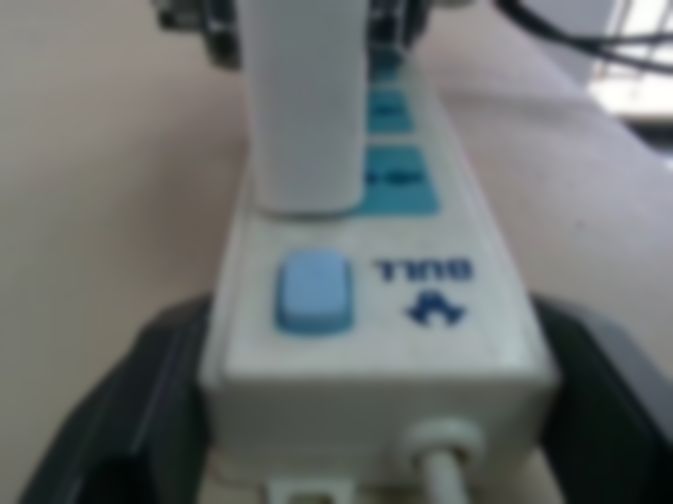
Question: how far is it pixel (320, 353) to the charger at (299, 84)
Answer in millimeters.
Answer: ~46 millimeters.

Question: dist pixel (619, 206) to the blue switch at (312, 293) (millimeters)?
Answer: ~139 millimeters.

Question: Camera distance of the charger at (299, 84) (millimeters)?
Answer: ~88 millimeters.

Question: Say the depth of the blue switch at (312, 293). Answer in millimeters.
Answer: ~84 millimeters.

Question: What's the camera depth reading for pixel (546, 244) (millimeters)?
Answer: ~159 millimeters.

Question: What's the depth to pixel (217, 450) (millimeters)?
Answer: ~85 millimeters.

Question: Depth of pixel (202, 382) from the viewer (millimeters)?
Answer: ~75 millimeters.

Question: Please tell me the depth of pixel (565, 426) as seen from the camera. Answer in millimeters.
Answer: ~78 millimeters.

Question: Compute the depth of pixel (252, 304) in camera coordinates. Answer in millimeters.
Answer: ~86 millimeters.

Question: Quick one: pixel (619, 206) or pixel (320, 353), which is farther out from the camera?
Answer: Pixel (619, 206).

